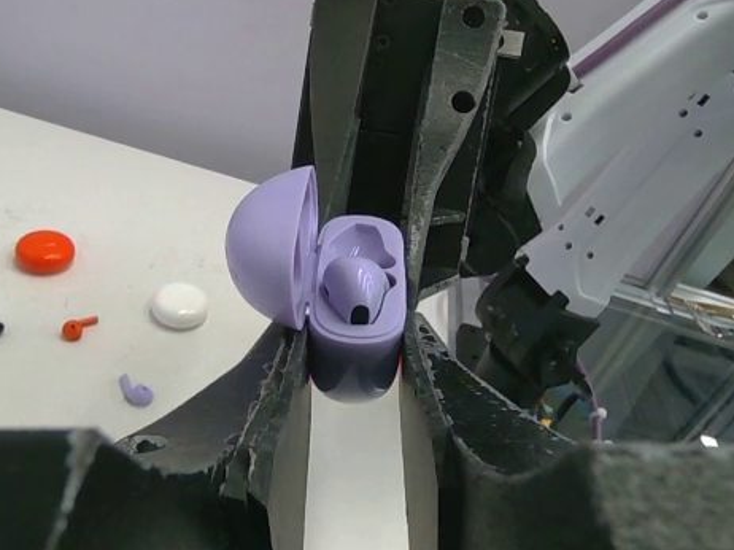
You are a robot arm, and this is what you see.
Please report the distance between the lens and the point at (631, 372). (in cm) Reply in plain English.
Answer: 88.6 centimeters or so.
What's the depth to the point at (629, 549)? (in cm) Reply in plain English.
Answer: 3.2 centimeters, roughly.
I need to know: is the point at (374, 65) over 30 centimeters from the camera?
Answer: Nope
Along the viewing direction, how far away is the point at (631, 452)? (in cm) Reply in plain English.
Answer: 3.4 centimeters or so.
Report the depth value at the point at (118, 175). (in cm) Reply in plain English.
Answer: Close to 70.2 centimeters.
